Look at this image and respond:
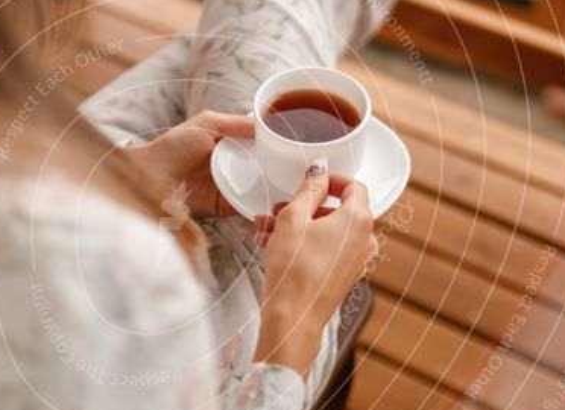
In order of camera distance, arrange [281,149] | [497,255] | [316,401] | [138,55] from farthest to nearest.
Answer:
1. [497,255]
2. [138,55]
3. [316,401]
4. [281,149]

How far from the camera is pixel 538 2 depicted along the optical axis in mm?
1177

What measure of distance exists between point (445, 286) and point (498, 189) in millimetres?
132

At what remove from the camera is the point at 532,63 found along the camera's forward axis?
37.1 inches

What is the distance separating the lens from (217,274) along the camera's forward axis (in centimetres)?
55

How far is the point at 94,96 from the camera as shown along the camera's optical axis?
621 mm

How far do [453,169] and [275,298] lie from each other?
1.65 ft

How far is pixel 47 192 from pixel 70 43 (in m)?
0.11

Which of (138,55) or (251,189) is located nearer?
(251,189)

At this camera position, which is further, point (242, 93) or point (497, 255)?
point (497, 255)

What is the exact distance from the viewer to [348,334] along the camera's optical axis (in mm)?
597

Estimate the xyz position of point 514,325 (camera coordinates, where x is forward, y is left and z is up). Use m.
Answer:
(0.81, -0.19, -0.10)

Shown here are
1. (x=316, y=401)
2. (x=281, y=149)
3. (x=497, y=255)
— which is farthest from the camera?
(x=497, y=255)

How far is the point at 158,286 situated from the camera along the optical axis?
54cm

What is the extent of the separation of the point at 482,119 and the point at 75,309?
68 cm

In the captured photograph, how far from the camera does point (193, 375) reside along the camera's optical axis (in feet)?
1.67

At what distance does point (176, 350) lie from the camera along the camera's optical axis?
20.3 inches

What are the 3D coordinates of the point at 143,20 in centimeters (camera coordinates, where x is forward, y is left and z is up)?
(77, 11, 14)

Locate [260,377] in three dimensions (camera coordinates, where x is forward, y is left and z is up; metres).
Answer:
(0.51, 0.01, -0.09)

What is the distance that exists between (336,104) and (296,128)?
0.02 m

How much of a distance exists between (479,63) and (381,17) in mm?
286

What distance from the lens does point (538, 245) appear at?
0.93 meters

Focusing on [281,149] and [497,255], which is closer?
[281,149]
